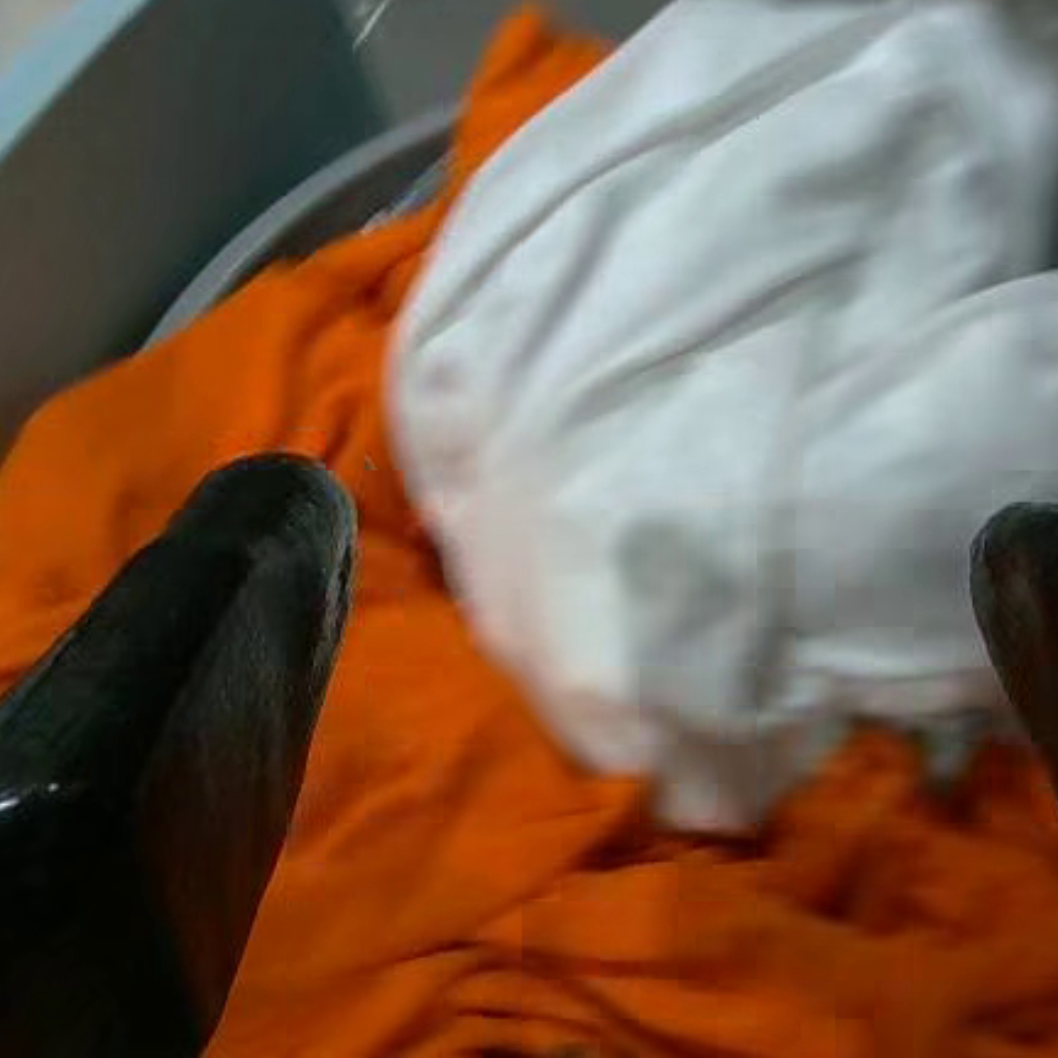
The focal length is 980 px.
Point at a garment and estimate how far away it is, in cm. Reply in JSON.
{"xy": [733, 361], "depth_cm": 22.0}
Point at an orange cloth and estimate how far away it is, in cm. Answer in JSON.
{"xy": [471, 892], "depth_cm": 17.4}
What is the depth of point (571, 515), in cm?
22.3
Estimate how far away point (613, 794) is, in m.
0.20
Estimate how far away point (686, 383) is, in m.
0.22
